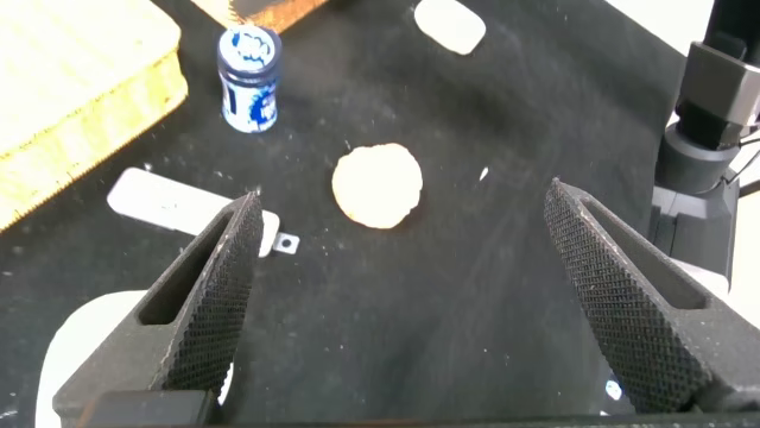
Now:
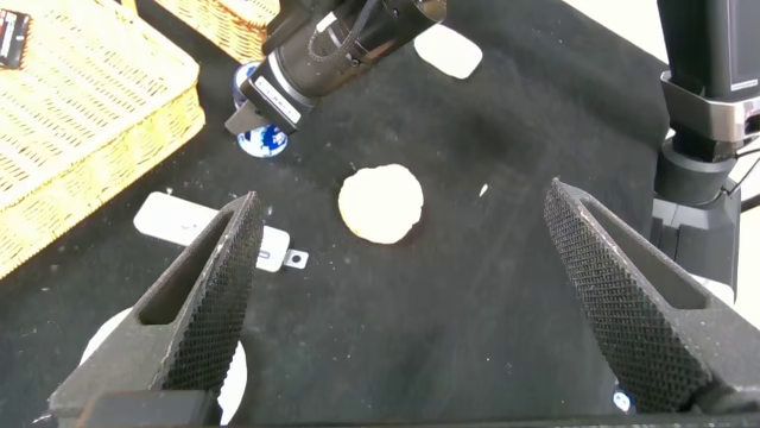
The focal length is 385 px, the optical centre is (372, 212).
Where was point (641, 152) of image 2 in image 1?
[644, 138]
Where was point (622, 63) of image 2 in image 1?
[628, 44]
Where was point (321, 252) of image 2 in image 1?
[313, 237]
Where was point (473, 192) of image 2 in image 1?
[473, 175]
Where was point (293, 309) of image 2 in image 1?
[283, 297]
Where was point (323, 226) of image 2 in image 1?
[315, 209]
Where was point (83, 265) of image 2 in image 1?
[51, 248]
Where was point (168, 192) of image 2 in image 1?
[146, 168]
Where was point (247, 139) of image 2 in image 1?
[233, 113]
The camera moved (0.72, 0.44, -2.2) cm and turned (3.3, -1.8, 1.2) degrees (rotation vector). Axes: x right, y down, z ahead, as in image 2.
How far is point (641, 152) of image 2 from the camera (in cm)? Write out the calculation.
Match in image 1: (644, 138)
Lens distortion: small
With the camera's turn undone = (644, 138) rotated by (-3.3, 1.8, -1.2) degrees = (658, 153)
Shift in x = 658 − 641 = 17 px
Pixels from centre = 658 − 372 = 286 px
Depth = (focal length × move right − pixels from centre × move ahead) ÷ shift = (385 × 0.72 − 286 × (-2.2)) ÷ 17 = (277.2 − (-629.2)) ÷ 17 = 906.4 ÷ 17 = 53.3 cm
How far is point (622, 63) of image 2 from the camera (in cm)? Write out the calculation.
Match in image 1: (628, 44)
Lens distortion: small
With the camera's turn undone = (628, 44) rotated by (-3.3, 1.8, -1.2) degrees = (636, 61)
Shift in x = 636 − 622 = 14 px
Pixels from centre = 636 − 372 = 264 px
Depth = (focal length × move right − pixels from centre × move ahead) ÷ shift = (385 × 0.72 − 264 × (-2.2)) ÷ 14 = (277.2 − (-580.8)) ÷ 14 = 858 ÷ 14 = 61.3 cm
